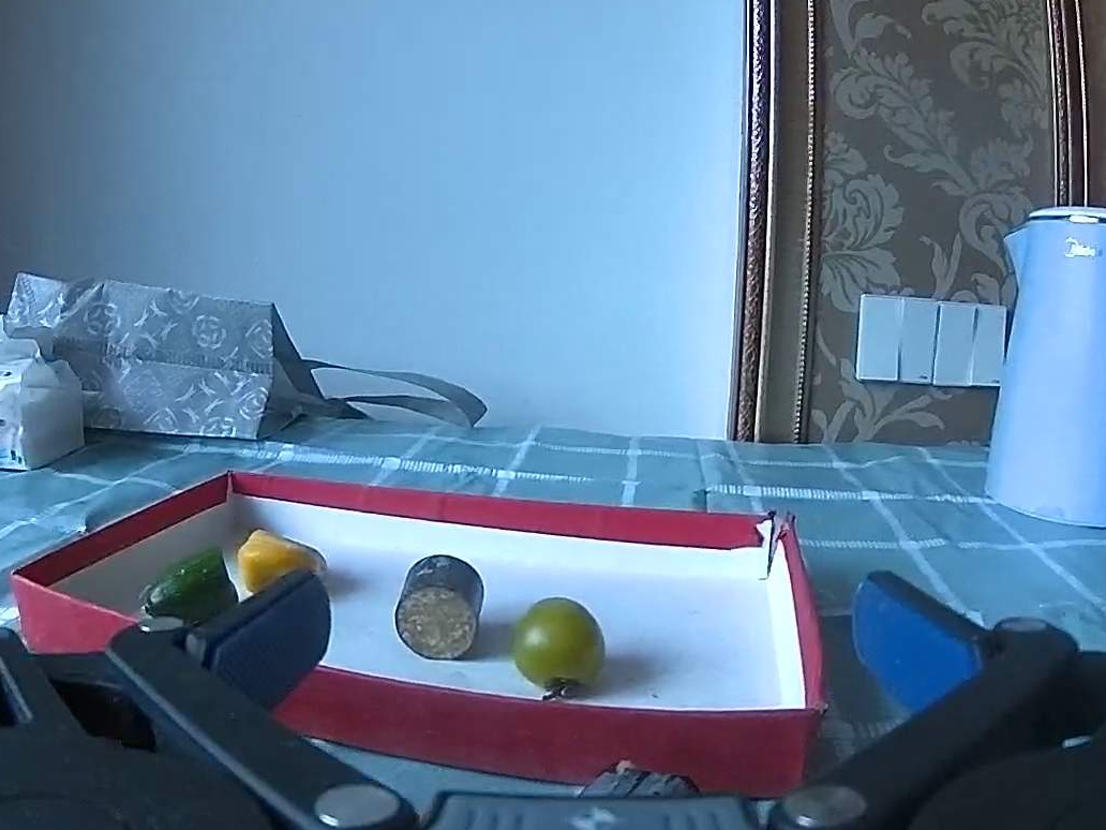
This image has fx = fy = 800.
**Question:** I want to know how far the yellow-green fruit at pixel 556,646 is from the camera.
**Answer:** From where the picture was taken, the yellow-green fruit at pixel 556,646 is about 282 mm away.

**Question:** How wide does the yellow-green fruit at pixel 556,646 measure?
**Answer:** Side to side, the width of the yellow-green fruit at pixel 556,646 is about 36 mm.

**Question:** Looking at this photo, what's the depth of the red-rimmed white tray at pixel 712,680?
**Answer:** The distance from the camera to the red-rimmed white tray at pixel 712,680 is 300 mm.

